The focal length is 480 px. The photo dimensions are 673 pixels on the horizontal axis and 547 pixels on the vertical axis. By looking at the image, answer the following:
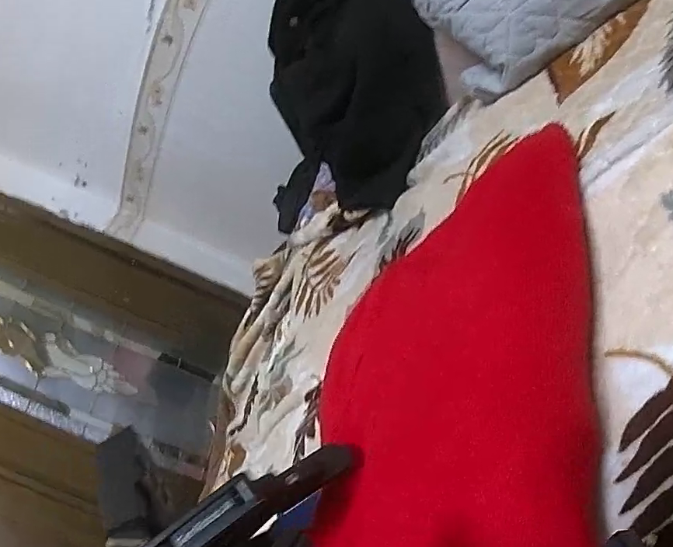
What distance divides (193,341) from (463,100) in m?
1.11

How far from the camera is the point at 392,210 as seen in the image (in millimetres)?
582

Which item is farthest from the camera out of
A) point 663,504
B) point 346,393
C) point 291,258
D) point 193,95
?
point 193,95

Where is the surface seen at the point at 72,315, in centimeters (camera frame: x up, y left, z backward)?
(-6.5, 79.4, -127.5)

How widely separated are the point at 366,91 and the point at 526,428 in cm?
52.1

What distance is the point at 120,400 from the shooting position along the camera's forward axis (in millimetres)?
1229

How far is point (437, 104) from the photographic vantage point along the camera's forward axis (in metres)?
0.59

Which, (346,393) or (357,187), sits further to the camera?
(357,187)

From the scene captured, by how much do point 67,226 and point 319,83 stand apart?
3.549 feet

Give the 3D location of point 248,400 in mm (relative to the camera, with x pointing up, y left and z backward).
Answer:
(-220, 165, -838)

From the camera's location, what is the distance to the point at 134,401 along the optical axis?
124.6cm

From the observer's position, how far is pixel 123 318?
1.34m

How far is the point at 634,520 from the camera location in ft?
0.41

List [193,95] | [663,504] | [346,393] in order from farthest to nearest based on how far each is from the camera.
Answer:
[193,95], [346,393], [663,504]

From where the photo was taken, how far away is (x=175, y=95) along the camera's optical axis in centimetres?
109.4

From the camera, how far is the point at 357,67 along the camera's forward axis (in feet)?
1.96

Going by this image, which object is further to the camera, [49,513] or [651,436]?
[49,513]

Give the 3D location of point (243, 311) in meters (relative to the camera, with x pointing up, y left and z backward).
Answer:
(-0.111, 0.296, -1.507)

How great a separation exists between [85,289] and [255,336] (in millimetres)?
745

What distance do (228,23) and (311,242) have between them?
559 mm

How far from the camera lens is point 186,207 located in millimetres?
1406

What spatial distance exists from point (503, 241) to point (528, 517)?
6.11 inches

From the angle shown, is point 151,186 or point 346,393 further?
point 151,186
